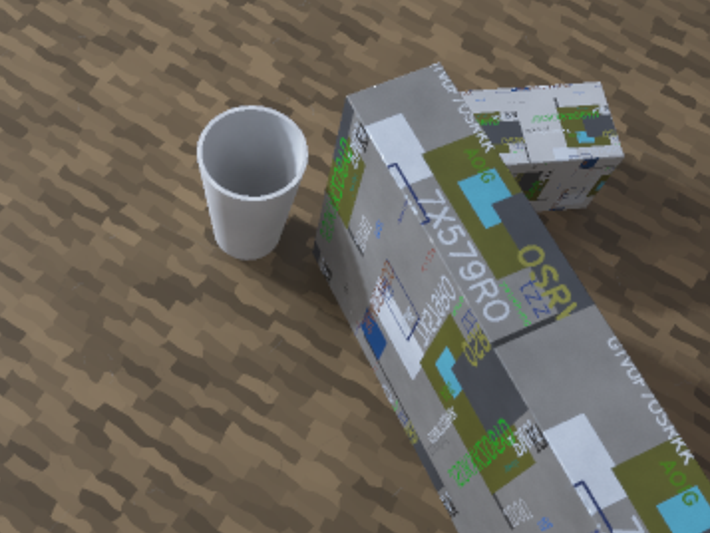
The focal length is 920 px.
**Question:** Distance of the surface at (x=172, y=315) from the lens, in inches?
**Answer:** 26.4 inches.

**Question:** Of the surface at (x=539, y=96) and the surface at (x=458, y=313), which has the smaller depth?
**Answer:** The surface at (x=458, y=313).

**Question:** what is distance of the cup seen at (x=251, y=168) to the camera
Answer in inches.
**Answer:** 26.6 inches.

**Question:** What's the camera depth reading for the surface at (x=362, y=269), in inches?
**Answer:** 24.0 inches.

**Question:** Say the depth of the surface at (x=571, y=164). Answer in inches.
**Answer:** 26.9 inches.

